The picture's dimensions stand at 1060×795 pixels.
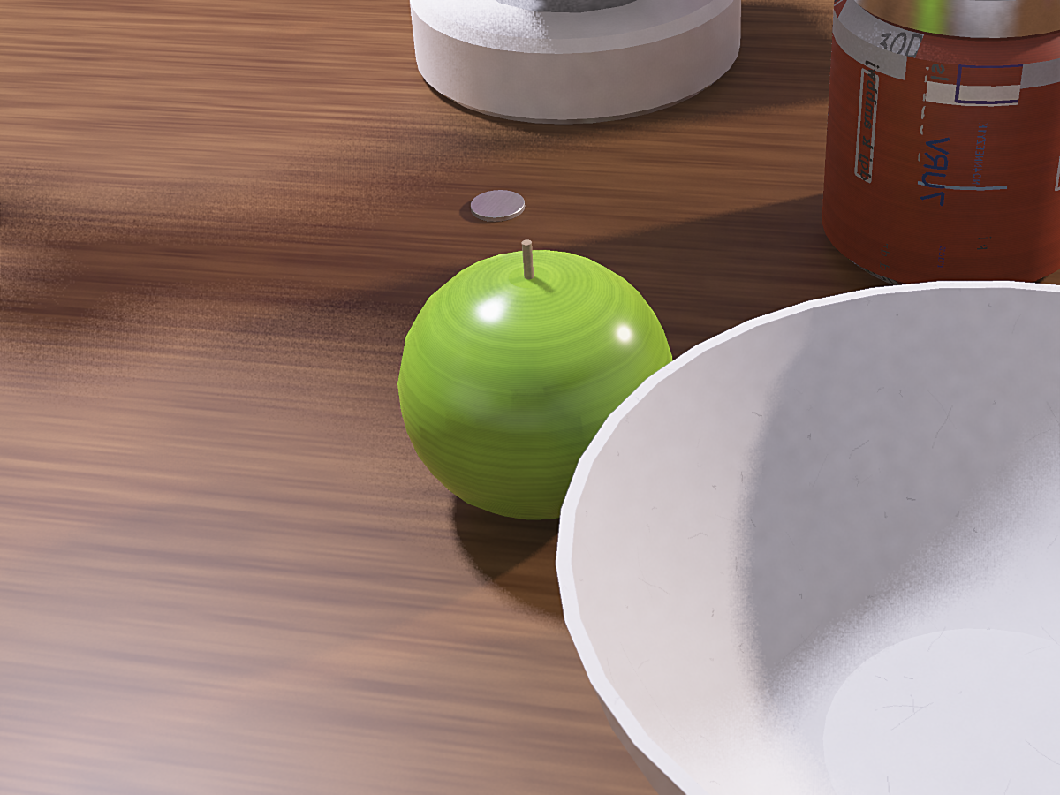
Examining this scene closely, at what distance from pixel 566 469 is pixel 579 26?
0.861ft

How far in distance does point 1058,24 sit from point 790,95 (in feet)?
0.592

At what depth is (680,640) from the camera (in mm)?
369

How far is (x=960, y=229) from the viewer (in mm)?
498

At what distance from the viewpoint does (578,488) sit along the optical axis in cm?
34.8

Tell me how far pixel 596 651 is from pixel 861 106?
23.6 centimetres

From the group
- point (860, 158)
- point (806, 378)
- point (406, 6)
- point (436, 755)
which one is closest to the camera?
point (436, 755)

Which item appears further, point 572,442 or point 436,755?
point 572,442

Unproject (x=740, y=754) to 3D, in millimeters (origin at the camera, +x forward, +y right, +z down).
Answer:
(357, 46, 78)

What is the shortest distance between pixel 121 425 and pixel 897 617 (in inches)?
9.21

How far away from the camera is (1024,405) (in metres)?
0.407

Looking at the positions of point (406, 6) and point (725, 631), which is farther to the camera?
point (406, 6)

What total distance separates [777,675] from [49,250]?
0.319 m

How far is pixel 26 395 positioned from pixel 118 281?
66mm

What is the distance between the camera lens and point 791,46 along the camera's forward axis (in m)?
0.674

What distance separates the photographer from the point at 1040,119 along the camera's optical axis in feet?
1.564

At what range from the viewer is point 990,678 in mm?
382

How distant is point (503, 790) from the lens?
0.369 meters

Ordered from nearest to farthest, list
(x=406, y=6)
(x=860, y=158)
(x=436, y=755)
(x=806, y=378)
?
(x=436, y=755)
(x=806, y=378)
(x=860, y=158)
(x=406, y=6)

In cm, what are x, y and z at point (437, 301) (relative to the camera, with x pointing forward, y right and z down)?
(42.2, -2.4, -2.5)

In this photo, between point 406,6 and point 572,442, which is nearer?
point 572,442

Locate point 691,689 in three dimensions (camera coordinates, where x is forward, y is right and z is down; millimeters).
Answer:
(362, 36, 64)

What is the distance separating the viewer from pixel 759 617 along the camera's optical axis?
0.388 metres
